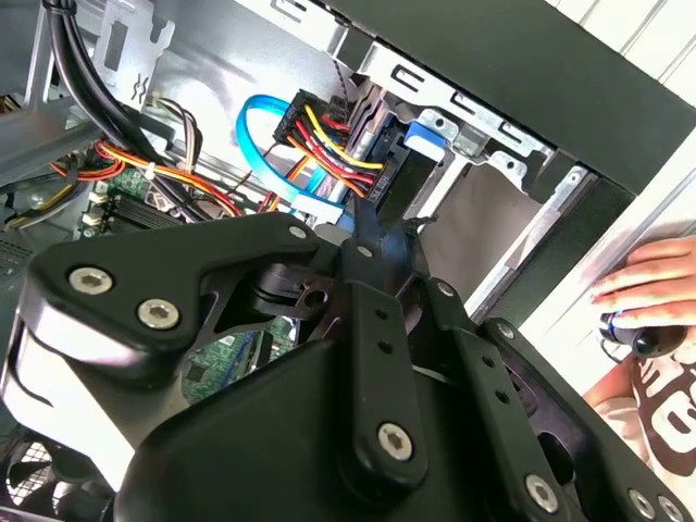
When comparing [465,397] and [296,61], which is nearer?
[465,397]

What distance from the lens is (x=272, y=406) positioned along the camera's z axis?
0.068 m

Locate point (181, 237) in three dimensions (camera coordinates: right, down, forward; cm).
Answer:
(-3.4, -0.4, 8.8)

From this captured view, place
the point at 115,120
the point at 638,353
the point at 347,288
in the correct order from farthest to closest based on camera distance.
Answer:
the point at 638,353
the point at 115,120
the point at 347,288

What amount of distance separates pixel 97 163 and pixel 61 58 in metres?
0.130

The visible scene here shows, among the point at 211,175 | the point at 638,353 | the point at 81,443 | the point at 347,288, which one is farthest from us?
the point at 638,353

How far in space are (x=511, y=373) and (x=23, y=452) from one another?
38.9cm

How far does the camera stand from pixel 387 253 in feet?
0.493

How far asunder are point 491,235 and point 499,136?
0.098 metres

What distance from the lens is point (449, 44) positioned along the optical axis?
0.473 ft

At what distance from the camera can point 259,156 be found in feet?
0.567

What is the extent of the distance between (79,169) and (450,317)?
11.34 inches

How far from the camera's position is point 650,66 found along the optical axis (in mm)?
315

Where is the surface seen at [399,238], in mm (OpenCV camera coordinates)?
(18, -7, 149)

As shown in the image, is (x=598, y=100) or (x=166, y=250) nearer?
(x=166, y=250)

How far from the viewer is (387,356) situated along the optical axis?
0.080 metres

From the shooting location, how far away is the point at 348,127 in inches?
9.25

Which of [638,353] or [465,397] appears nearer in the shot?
[465,397]

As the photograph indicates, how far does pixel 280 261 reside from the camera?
10.6cm

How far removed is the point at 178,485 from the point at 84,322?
0.092 ft

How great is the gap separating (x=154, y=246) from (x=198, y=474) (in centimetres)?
4.5

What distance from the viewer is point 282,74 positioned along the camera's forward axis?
1.010 feet

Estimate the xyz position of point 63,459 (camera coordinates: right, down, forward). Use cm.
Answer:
(-22.5, 15.9, 33.8)
